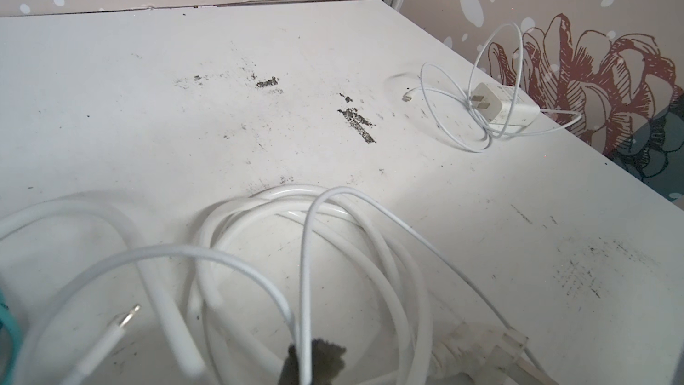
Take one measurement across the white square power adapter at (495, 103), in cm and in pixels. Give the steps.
Actual size ≈ 7.6 cm
Edge pixels: (471, 98), (539, 113)
Size in the image = √((539 − 471)² + (113 − 98)²) = 70 px
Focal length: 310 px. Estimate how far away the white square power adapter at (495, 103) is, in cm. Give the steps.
Distance = focal length × actual size ÷ size in the image = 310 × 7.6 ÷ 70 = 33.7 cm
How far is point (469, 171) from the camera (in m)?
0.29
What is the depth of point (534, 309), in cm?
20.8
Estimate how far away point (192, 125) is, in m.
0.23
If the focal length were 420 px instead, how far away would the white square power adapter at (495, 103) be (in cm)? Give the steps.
Distance = focal length × actual size ÷ size in the image = 420 × 7.6 ÷ 70 = 45.6 cm
